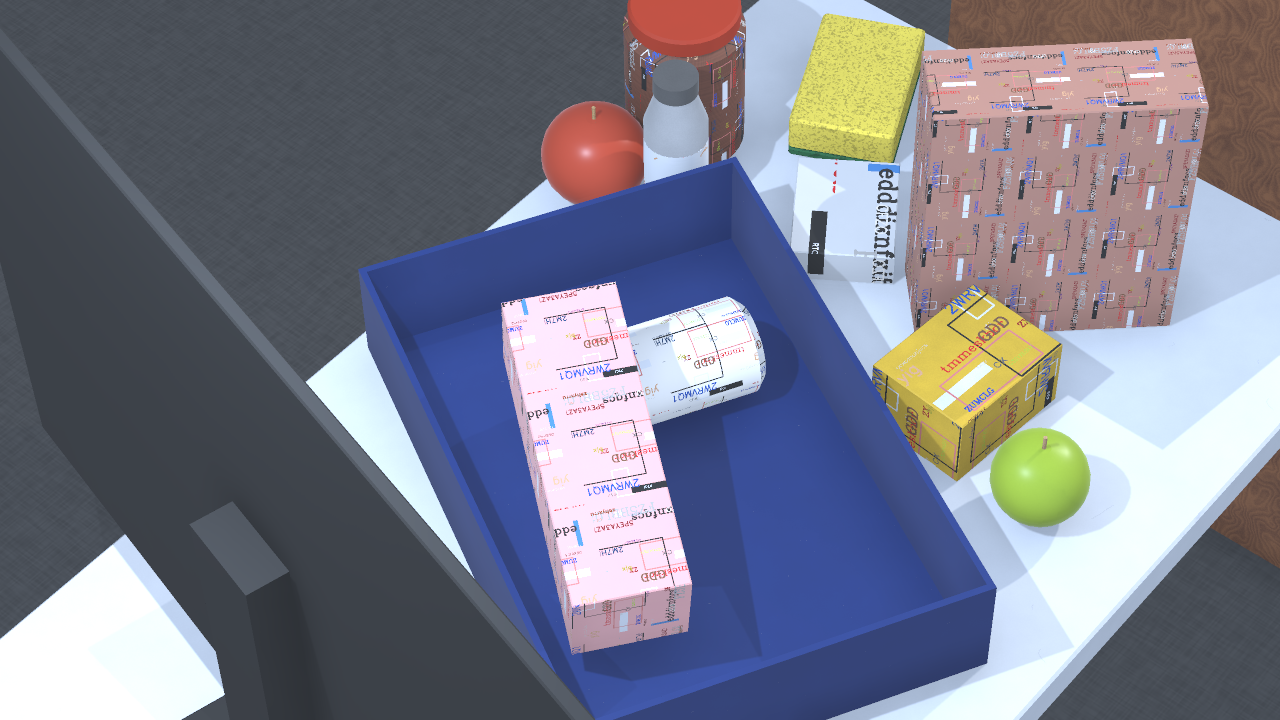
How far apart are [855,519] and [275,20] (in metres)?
1.44

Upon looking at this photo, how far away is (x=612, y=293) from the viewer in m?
1.78

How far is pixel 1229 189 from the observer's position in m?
2.36

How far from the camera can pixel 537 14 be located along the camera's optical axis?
3097 mm

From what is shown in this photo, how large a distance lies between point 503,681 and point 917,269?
0.71 m

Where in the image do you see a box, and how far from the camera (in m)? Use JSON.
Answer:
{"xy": [968, 380], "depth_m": 1.841}

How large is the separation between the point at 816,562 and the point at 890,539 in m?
0.05

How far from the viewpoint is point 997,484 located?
5.938 ft

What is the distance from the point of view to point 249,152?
9.740 ft

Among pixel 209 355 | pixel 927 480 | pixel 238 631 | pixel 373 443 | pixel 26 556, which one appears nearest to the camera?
pixel 209 355

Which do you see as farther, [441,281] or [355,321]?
[355,321]

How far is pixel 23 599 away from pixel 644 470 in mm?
1045

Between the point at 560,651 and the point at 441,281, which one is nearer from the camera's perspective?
the point at 560,651

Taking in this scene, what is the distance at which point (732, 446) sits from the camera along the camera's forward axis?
1.87m

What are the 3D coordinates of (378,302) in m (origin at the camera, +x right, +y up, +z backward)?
(-0.164, 0.036, -1.862)

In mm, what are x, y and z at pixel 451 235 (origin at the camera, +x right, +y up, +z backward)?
(-183, 121, -2890)

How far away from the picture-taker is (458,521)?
180.6cm

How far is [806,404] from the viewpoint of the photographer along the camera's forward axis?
1.90 m
